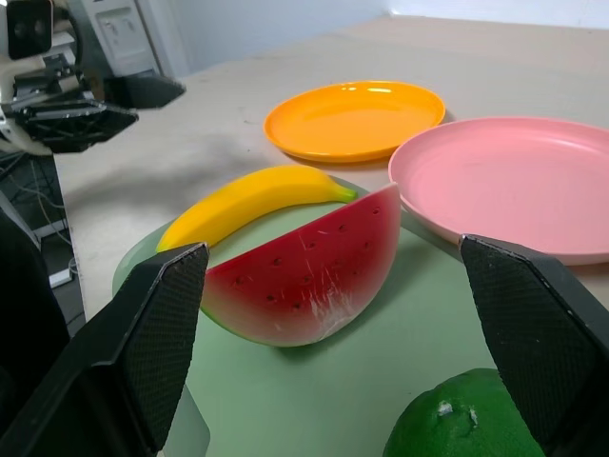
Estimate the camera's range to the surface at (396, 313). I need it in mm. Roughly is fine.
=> 205
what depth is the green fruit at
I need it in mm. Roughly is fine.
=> 122
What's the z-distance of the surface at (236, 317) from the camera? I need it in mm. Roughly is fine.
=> 171
